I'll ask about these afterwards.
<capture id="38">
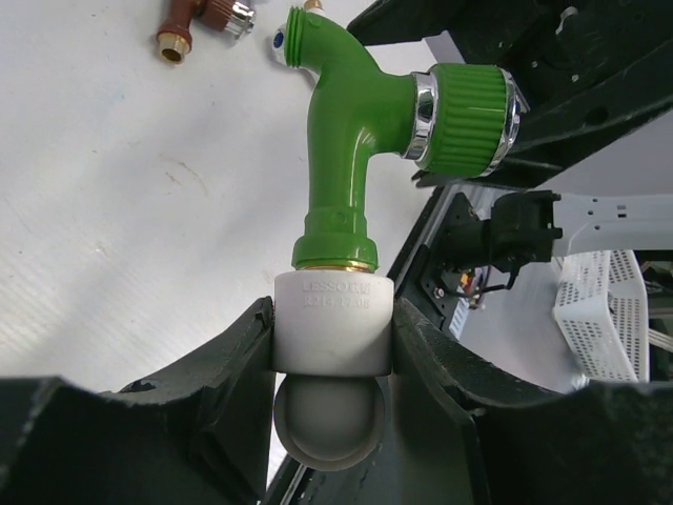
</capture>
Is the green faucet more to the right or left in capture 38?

right

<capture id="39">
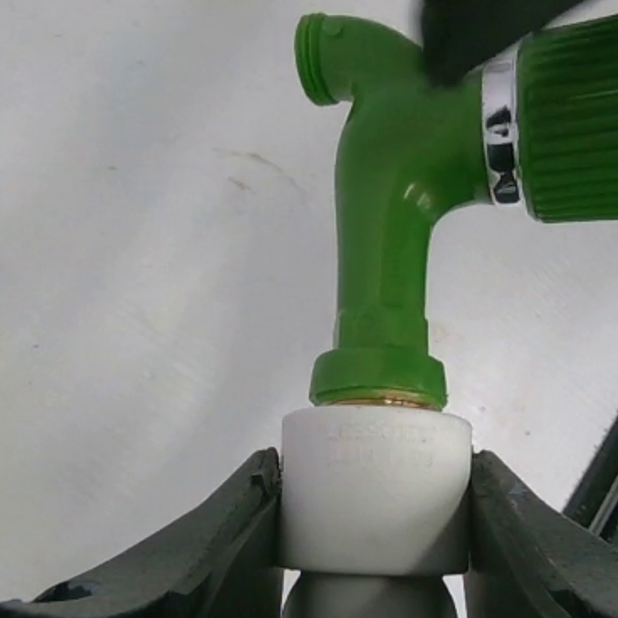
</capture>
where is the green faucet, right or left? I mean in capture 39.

right

